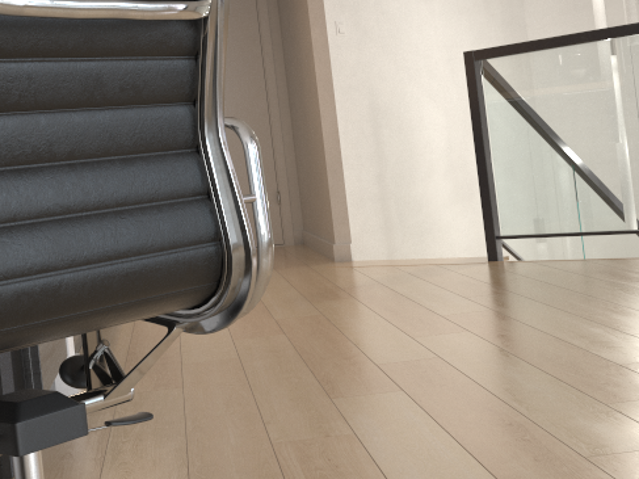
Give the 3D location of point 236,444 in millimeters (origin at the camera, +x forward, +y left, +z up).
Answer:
(2550, 180, -439)

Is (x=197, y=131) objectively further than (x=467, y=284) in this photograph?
No

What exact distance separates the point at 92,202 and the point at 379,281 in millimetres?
4049

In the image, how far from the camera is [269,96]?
7847 mm

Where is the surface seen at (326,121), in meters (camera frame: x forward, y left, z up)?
(6.37, -0.04, 0.65)

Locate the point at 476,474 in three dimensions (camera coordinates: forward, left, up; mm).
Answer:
(2172, -277, -417)

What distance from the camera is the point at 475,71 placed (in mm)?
5560

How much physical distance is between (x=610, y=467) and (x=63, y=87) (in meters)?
1.31

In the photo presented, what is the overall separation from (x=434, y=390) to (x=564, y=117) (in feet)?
8.96

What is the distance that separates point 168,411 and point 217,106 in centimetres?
165

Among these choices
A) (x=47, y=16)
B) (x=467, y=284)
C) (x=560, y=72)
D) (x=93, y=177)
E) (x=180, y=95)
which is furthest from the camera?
(x=560, y=72)

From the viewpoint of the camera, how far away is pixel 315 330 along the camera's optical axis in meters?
4.06

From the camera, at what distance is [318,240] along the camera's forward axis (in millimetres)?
7074

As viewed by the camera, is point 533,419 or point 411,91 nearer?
point 533,419

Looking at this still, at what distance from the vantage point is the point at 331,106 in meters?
6.33

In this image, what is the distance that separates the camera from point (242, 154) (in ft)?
25.8

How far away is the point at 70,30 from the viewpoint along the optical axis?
1245 mm

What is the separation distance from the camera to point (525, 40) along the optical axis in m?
8.03

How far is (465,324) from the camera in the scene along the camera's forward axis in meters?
3.86

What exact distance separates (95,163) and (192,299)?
0.77ft

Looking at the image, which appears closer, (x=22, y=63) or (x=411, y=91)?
(x=22, y=63)

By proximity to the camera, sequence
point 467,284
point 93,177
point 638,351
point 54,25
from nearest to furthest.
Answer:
point 54,25 < point 93,177 < point 638,351 < point 467,284

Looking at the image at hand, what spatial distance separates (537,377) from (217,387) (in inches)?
33.2
